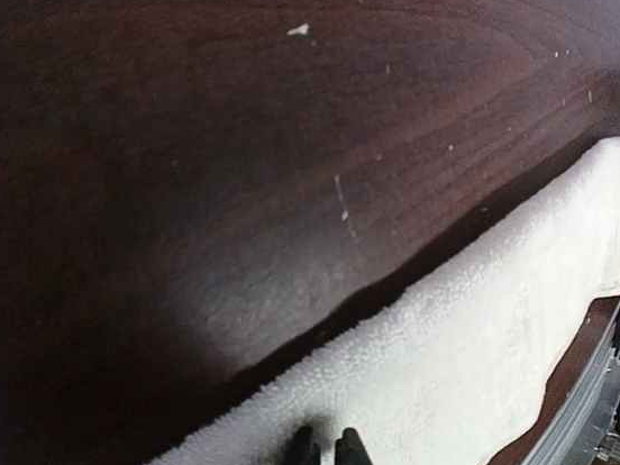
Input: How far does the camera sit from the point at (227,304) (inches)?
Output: Maybe 3 in.
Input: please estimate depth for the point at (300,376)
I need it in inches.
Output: 3 in or so.
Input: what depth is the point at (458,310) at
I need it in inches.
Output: 4 in.
